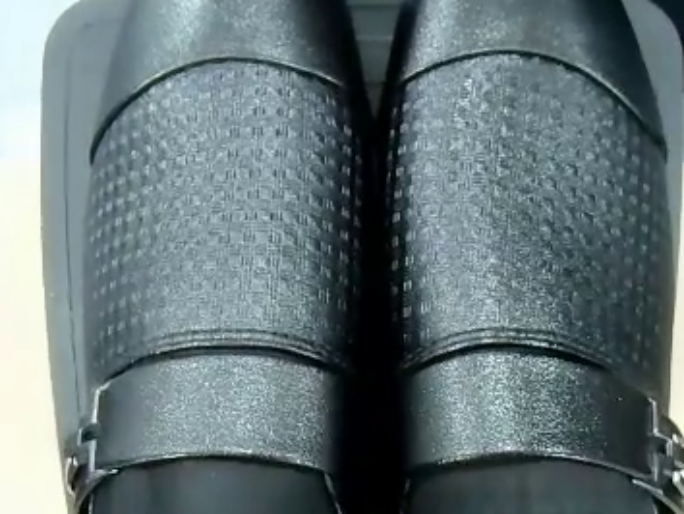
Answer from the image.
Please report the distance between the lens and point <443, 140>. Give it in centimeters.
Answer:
About 13.0 cm.
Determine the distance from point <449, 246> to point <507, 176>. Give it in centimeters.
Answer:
That's roughly 1.7 cm.
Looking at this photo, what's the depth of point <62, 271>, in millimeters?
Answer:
Around 242 mm.
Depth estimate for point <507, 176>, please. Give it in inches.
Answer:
Roughly 4.9 in.
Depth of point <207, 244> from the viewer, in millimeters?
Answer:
Its depth is about 124 mm.
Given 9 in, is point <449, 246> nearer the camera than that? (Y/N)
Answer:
Y.
